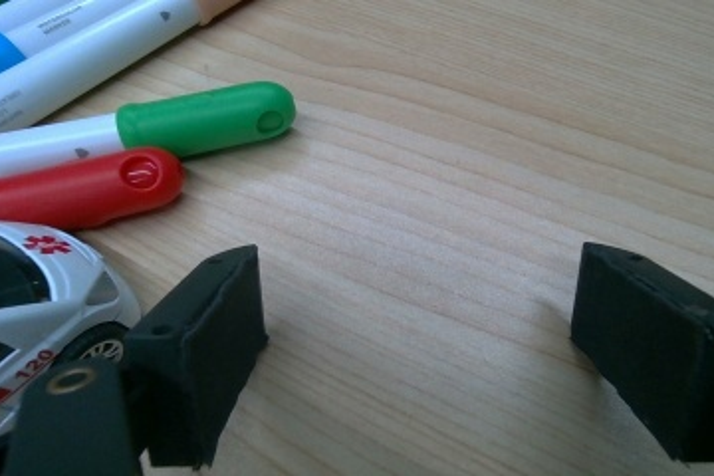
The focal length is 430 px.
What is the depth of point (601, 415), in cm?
9.6
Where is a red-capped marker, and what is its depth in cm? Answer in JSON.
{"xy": [72, 195], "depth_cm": 10.7}
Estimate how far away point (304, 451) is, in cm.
9.2
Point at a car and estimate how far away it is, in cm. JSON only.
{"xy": [48, 302], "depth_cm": 8.7}
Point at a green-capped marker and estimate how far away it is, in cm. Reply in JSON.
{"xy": [238, 114], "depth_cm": 12.1}
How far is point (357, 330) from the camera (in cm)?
10.6
